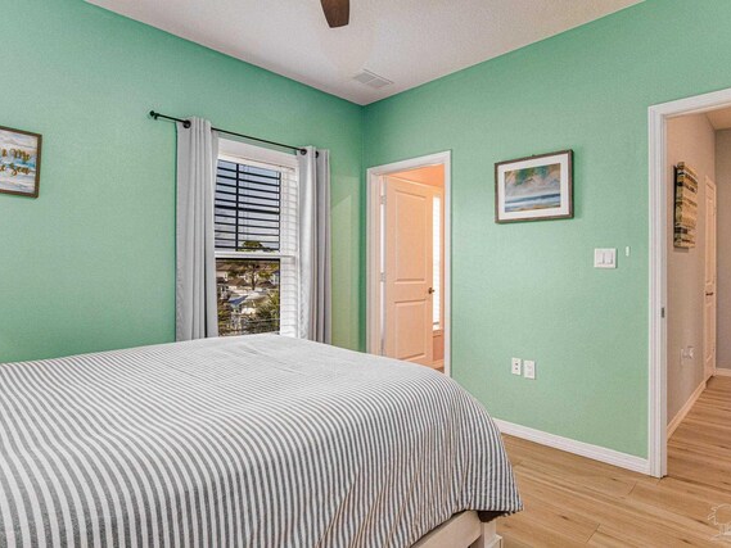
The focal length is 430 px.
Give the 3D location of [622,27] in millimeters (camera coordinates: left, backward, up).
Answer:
(-1527, -2569, 1466)

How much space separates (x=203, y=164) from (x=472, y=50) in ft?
6.67

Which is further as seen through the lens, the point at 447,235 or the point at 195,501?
the point at 447,235

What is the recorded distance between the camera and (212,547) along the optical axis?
2.94 ft

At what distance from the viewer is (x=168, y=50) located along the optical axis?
2.86 meters

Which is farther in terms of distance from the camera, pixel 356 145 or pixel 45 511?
pixel 356 145

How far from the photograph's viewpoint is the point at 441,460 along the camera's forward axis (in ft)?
4.86

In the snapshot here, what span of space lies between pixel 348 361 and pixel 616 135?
7.00ft

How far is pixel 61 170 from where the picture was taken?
2450mm

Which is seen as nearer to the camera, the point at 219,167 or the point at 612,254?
the point at 612,254

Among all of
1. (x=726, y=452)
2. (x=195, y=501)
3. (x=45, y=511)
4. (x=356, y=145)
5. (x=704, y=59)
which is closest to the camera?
(x=45, y=511)

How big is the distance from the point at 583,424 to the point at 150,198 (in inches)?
123

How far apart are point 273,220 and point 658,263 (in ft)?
8.72

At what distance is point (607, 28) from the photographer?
8.63ft

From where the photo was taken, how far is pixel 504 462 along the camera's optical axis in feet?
5.33

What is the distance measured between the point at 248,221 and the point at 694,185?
3.52 meters

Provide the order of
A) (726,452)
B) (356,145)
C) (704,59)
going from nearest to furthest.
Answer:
1. (704,59)
2. (726,452)
3. (356,145)

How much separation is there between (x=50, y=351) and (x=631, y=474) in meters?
3.35

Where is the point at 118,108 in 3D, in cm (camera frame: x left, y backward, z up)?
(150, -265, 101)

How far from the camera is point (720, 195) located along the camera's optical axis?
4.66 m

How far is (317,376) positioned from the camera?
1.59 metres

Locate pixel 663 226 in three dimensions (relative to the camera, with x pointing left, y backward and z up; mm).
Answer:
(-1677, -2431, 267)

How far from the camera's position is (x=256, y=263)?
3.41 metres
